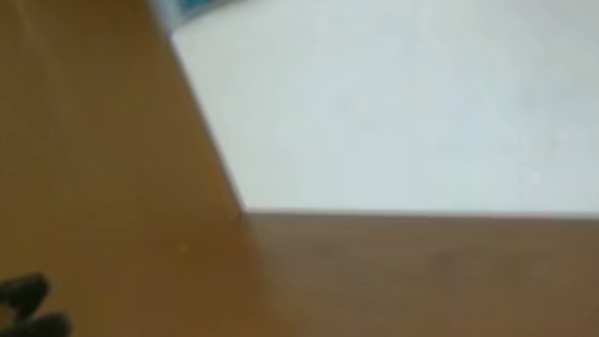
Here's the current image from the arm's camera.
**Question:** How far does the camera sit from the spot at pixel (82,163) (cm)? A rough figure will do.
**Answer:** From the lens, the spot at pixel (82,163) is about 104 centimetres away.

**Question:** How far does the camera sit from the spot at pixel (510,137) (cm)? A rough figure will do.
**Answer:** From the lens, the spot at pixel (510,137) is about 76 centimetres away.

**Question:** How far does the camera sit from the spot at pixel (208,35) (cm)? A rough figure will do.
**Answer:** From the lens, the spot at pixel (208,35) is about 108 centimetres away.

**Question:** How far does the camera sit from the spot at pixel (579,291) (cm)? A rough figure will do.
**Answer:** From the lens, the spot at pixel (579,291) is about 62 centimetres away.

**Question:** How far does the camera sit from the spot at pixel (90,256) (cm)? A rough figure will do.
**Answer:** From the lens, the spot at pixel (90,256) is about 105 centimetres away.

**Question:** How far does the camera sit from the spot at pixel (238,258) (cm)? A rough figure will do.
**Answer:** From the lens, the spot at pixel (238,258) is about 100 centimetres away.

